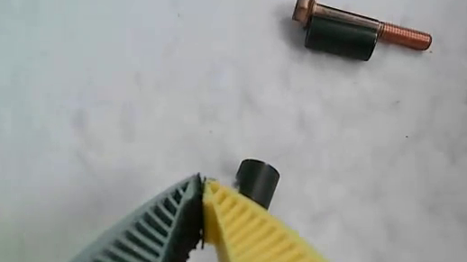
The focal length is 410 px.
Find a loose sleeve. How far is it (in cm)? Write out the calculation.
Location: (256, 181)
Edges: (236, 174), (275, 189)
Apparent span = sqrt((275 - 236)**2 + (189 - 174)**2) = 42 px
Physical span ~ 1.7 cm
Depth = focal length * physical span / apparent span = 410 * 1.7 / 42 = 16.6 cm
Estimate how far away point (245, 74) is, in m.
0.199
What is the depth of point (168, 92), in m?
0.193
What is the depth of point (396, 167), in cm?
17.6
